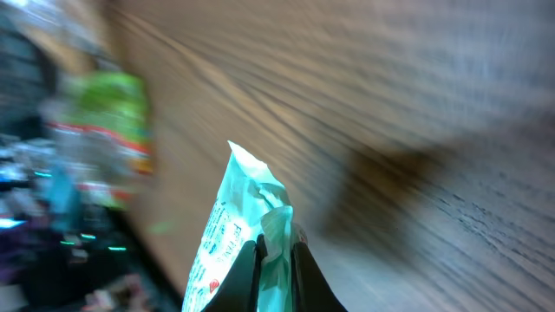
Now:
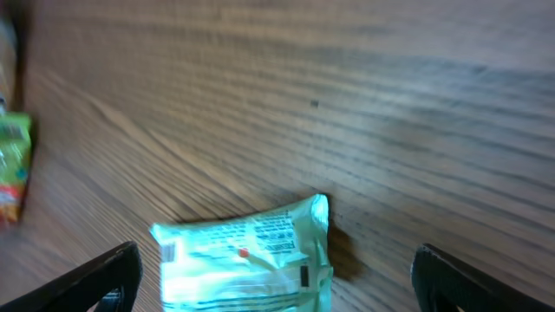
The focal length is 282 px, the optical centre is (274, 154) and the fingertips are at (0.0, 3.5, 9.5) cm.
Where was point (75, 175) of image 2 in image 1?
[182, 135]
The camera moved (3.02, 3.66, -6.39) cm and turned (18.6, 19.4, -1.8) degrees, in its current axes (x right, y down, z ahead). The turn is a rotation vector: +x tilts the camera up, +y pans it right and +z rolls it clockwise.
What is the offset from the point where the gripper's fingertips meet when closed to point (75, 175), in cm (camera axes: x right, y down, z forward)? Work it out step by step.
Match in image 1: (182, 135)
Lens distortion: small
Corrected for the turn = (182, 135) rotated by (-18.6, -19.4, 1.8) degrees = (51, 229)
Parallax in y = 229 - 175 = 54 px
Pixels from centre = 229 - 154 = 75 px
Depth = (focal length * move down - pixels from centre * move ahead) / parallax = (282 * 3.66 - 75 * (-6.39)) / 54 = (1032.12 - (-479.25)) / 54 = 1511.37 / 54 = 28.0 cm
Right of the camera ~ -20.1 cm
Down from the camera ~ 2.1 cm
Offset = (right, down, depth) - fingertips = (-20.1, 2.1, 28.0) - (0.0, 3.5, 9.5) = (-20.1, -1.4, 18.5) cm
Between the fingers? no
